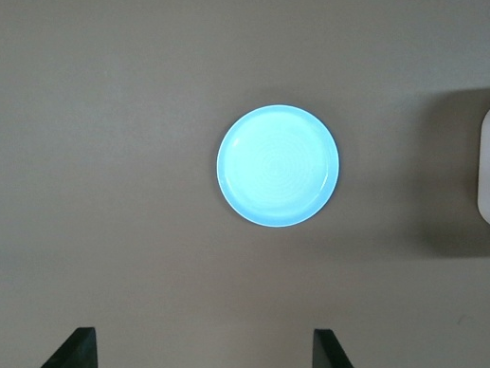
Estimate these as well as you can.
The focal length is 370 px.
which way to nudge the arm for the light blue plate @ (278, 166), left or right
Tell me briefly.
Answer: Going by the photo, right.
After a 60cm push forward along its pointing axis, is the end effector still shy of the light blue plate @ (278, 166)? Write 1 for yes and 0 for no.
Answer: 0
